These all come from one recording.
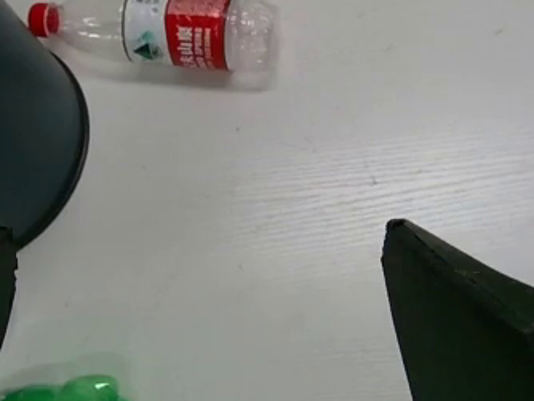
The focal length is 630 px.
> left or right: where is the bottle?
left
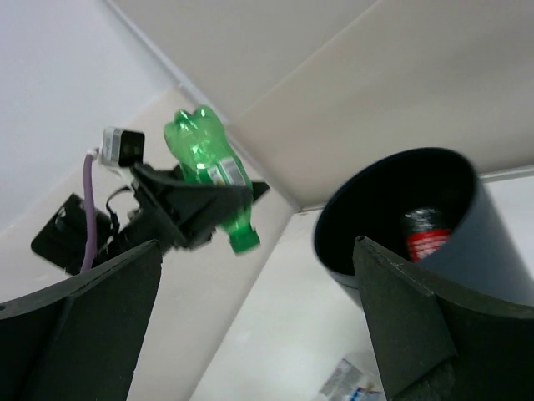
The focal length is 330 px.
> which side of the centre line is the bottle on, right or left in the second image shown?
right
